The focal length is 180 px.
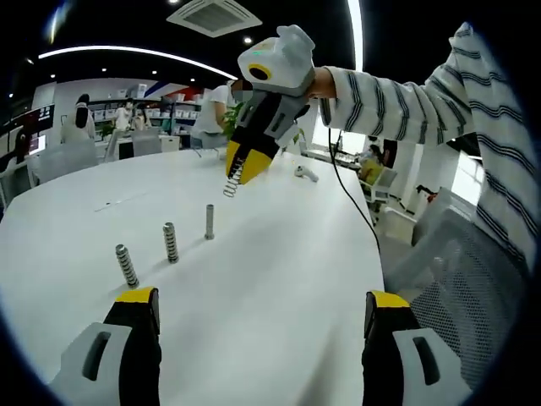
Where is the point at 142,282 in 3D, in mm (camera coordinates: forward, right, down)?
(172, -156, 90)

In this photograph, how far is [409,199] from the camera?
3.532 m

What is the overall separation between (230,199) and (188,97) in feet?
20.873

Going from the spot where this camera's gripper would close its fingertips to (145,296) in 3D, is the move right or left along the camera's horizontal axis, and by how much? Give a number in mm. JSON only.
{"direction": "left", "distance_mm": 74}

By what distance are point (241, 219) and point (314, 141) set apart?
18.858ft

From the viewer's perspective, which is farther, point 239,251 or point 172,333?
point 239,251

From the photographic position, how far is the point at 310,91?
7.45 inches

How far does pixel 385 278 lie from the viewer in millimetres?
253

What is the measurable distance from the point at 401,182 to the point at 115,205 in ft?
19.225

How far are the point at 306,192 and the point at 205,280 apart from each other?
0.504 metres

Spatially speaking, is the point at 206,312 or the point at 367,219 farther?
the point at 367,219

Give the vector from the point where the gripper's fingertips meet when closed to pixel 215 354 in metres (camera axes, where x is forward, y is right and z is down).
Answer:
(0.005, -0.050, 0.074)

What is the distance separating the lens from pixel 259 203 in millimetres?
466

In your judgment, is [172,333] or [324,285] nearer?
[172,333]

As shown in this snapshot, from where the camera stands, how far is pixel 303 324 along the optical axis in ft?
0.551

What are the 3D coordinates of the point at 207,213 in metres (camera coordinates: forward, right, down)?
(0.268, -0.092, 0.005)

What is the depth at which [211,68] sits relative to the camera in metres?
4.036

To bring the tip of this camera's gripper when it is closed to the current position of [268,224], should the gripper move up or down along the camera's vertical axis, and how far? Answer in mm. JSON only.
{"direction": "up", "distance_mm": 30}

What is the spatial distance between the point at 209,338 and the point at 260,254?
0.521 ft

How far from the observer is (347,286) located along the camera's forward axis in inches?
9.04

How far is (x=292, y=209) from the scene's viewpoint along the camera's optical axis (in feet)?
1.523

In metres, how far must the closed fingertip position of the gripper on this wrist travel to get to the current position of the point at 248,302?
0.090

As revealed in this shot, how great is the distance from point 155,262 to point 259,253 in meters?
0.161

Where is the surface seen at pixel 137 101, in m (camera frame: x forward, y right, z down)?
(3.726, -4.071, -3.446)

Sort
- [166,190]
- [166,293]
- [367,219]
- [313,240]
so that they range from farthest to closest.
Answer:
[367,219], [166,190], [313,240], [166,293]

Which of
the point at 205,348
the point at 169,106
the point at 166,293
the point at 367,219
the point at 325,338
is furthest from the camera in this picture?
the point at 169,106

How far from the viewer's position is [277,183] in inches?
26.38
